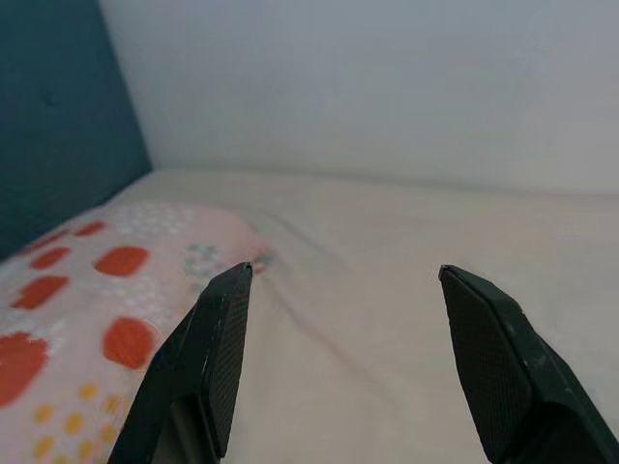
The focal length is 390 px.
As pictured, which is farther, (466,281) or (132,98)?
(132,98)

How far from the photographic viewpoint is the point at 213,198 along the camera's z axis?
884 mm

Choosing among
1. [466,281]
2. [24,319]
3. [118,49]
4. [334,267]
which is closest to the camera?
[466,281]

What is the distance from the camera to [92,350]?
0.391m

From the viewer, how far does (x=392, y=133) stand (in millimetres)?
873

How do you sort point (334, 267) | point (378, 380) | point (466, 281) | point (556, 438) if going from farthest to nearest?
point (334, 267) → point (378, 380) → point (466, 281) → point (556, 438)

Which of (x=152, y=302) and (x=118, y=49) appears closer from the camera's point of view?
(x=152, y=302)

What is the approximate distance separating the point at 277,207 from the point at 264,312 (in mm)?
297

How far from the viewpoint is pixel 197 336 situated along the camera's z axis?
76mm

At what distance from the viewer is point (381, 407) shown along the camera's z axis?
0.475 meters

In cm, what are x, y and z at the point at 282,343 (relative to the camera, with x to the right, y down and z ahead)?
(-4.0, 16.6, 55.8)

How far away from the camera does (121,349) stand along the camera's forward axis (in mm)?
404

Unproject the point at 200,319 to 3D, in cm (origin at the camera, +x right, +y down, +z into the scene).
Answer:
(-2.3, 1.9, 8.0)

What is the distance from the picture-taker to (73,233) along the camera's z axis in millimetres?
562

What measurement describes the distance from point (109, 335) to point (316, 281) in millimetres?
335

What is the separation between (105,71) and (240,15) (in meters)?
0.331

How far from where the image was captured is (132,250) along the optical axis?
1.676ft

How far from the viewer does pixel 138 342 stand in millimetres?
419

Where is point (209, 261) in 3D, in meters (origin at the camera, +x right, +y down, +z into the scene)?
(-0.142, 0.048, 0.547)

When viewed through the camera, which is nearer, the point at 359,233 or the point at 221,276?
the point at 221,276

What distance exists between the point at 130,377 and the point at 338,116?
671 mm

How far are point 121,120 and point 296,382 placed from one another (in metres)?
0.760
